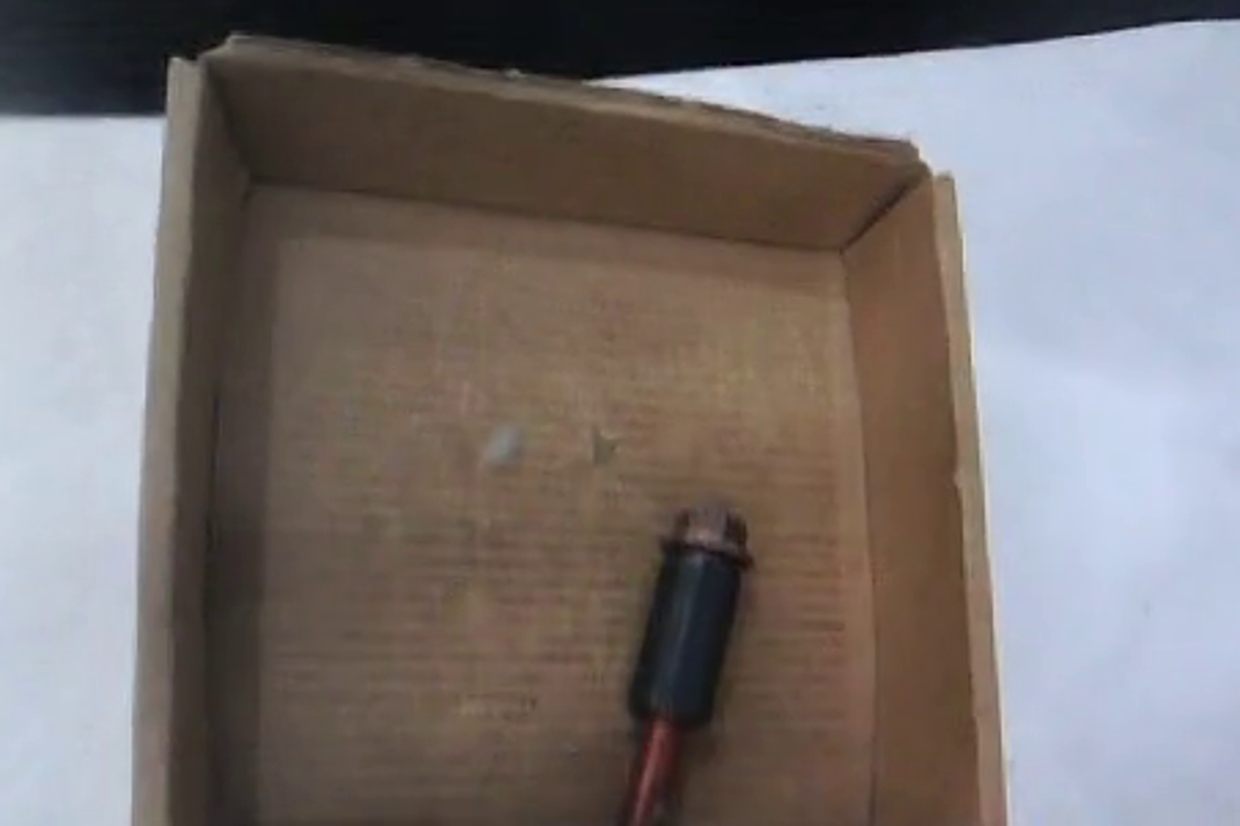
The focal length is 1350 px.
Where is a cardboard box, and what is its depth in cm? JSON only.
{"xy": [925, 520], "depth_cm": 28.9}
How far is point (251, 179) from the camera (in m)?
0.279
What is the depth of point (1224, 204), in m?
0.375
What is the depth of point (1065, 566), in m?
0.330
